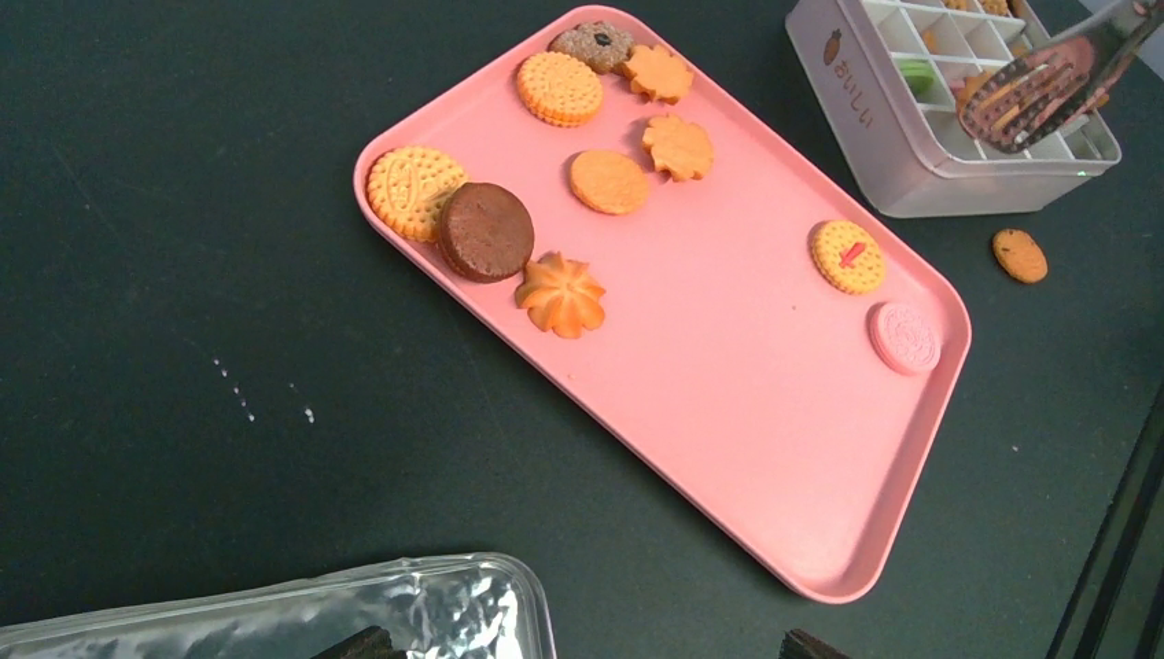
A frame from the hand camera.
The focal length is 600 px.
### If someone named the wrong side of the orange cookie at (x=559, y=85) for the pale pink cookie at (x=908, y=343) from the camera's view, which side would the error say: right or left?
left

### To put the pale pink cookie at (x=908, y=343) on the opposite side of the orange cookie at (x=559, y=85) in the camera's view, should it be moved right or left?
left

